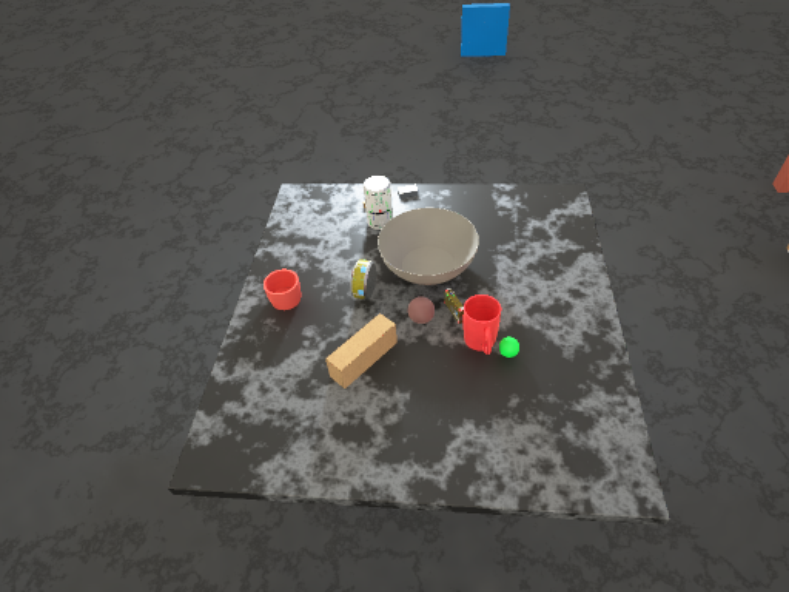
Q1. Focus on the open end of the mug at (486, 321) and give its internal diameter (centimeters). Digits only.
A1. 7

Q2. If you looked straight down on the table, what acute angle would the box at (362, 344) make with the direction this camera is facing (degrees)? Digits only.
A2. 47

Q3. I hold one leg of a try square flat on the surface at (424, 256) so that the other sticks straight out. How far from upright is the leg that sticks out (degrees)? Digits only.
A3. 0

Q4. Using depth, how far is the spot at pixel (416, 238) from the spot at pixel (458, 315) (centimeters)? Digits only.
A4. 26

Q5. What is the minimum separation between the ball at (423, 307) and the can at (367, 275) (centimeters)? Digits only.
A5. 9

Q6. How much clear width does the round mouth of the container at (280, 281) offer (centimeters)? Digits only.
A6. 7

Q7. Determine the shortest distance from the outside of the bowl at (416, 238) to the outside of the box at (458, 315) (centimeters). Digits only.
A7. 2

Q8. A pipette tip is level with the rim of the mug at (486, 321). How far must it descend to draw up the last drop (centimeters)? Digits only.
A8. 9

